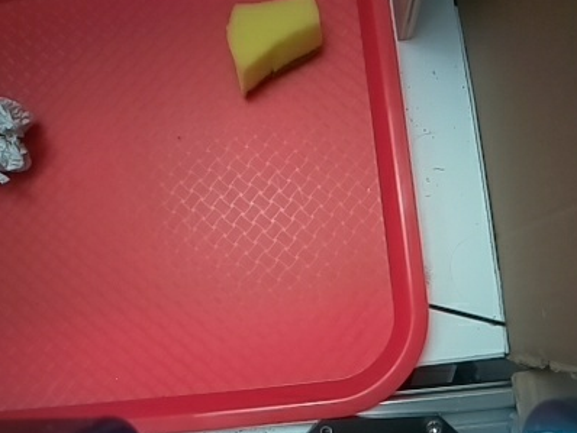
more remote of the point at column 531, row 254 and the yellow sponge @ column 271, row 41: the yellow sponge @ column 271, row 41
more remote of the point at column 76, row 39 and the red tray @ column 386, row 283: the point at column 76, row 39
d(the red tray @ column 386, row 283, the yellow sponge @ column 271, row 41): 6in
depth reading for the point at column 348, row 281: 11in
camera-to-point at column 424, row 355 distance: 11in
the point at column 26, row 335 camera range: 12in
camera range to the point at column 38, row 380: 11in
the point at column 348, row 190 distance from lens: 12in
